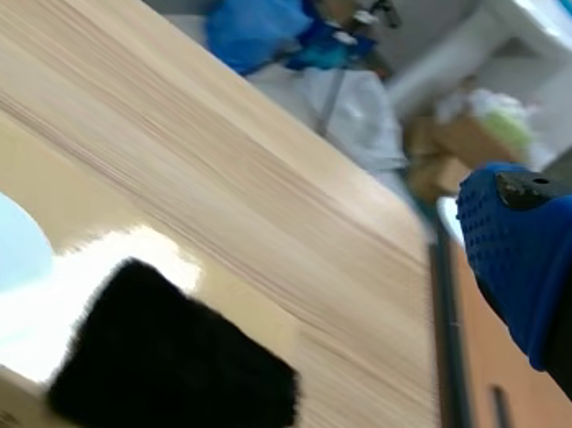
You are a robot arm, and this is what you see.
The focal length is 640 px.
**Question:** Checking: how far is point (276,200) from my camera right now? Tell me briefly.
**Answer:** Roughly 0.5 m from the viewpoint.

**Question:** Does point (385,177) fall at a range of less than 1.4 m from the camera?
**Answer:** No

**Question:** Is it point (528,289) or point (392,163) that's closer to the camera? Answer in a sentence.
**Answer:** Point (528,289) is closer to the camera.

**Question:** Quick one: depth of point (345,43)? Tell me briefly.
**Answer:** Roughly 1.9 m.

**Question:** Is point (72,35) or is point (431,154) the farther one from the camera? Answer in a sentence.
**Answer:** That's point (431,154).

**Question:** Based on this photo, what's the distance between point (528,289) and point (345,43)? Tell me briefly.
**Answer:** Estimated: 1.9 m.

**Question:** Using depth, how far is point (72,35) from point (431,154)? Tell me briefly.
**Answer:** roughly 1.8 m

